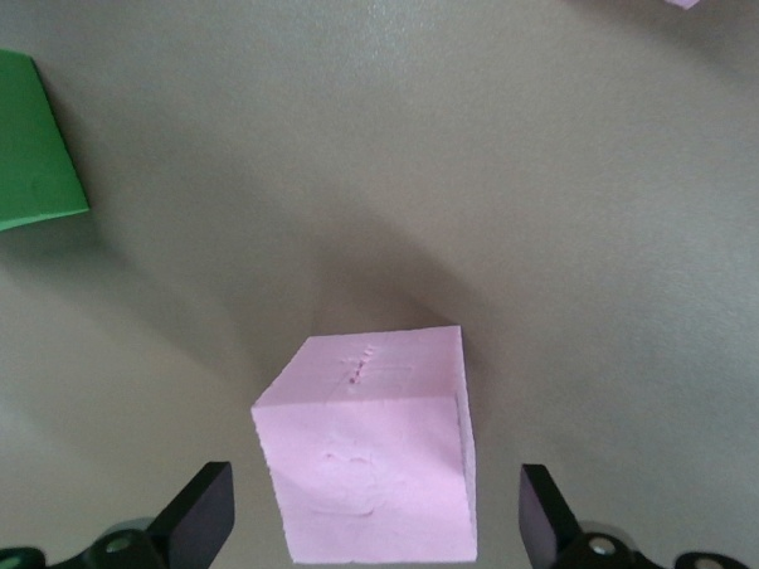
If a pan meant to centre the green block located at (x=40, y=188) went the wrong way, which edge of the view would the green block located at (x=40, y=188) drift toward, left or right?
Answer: left
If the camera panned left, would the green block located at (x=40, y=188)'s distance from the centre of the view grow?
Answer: no
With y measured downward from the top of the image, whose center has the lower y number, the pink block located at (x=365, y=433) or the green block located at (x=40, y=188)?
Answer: the green block
